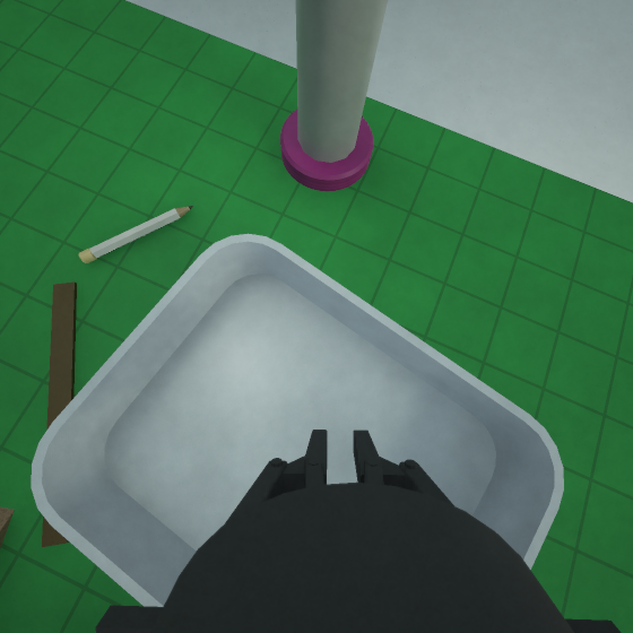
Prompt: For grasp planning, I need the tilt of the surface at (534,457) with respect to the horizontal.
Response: About 90°.

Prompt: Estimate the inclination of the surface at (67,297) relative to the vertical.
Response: About 90°.

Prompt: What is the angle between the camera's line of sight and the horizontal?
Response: About 76°.

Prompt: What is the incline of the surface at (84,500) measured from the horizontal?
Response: About 90°.

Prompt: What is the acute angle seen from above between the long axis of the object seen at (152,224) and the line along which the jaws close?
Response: About 31°.

